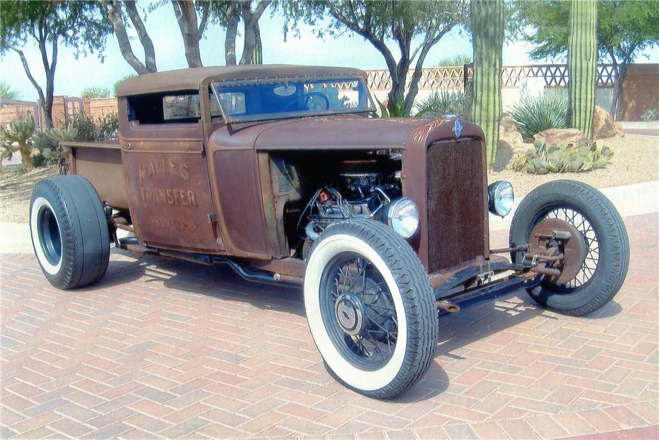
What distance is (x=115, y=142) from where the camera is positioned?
5742mm

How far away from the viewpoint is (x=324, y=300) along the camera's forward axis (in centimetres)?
357

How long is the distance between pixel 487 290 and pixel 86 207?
326 cm

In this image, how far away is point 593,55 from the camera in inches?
437

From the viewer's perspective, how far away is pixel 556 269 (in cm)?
417

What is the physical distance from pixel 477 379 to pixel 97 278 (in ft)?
11.1

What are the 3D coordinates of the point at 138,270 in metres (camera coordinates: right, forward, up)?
(-1.77, 6.08, -0.47)

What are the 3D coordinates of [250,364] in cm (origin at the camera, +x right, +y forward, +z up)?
(-46, 383, -84)

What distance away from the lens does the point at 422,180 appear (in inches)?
141

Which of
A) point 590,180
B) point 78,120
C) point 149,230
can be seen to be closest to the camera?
point 149,230

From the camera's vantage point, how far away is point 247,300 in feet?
16.5

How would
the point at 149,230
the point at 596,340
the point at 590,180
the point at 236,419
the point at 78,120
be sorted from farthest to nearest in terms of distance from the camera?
1. the point at 78,120
2. the point at 590,180
3. the point at 149,230
4. the point at 596,340
5. the point at 236,419

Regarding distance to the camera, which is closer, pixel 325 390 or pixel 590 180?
pixel 325 390

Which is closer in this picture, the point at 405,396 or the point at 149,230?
the point at 405,396

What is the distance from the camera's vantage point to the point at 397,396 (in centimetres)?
327

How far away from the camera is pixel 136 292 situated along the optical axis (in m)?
5.39

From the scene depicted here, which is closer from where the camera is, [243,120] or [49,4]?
[243,120]

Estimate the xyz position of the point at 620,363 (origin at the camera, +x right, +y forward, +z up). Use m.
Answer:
(1.60, 3.63, -0.79)

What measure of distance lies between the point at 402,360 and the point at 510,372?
801 mm

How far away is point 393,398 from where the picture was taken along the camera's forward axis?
3252 millimetres

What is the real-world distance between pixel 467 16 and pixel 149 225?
43.6 feet

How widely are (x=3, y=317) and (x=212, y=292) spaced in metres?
1.54

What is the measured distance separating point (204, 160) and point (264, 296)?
124 centimetres
